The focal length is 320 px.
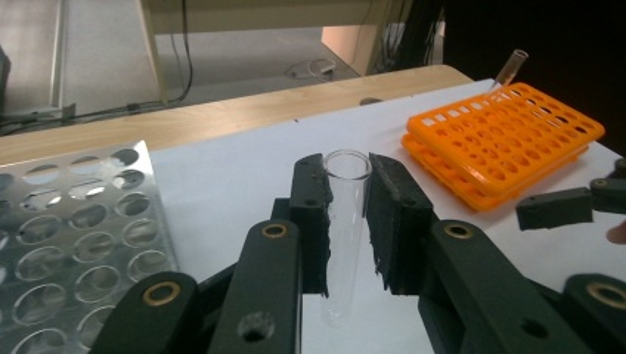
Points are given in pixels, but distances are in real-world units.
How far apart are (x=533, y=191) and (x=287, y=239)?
0.393 m

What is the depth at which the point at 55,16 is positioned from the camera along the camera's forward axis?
2.086m

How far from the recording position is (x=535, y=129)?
0.372 meters

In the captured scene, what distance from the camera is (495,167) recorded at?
31.1 cm

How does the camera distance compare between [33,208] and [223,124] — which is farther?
[223,124]

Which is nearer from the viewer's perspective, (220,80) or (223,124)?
(223,124)

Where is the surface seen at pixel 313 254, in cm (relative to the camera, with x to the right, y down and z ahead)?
(0.0, 2.0, 8.4)

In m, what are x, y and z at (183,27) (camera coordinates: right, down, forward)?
(-0.523, -0.610, 1.295)

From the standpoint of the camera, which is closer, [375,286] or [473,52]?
[375,286]

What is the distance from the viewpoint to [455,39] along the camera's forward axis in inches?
52.36

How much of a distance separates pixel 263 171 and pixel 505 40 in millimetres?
1160

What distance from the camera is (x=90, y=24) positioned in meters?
2.081

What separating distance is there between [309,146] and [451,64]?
1.266 meters

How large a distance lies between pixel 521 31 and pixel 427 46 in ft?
1.440

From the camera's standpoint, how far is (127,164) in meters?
0.221

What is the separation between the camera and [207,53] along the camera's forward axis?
1.944 m

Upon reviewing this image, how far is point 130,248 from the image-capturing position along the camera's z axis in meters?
0.177
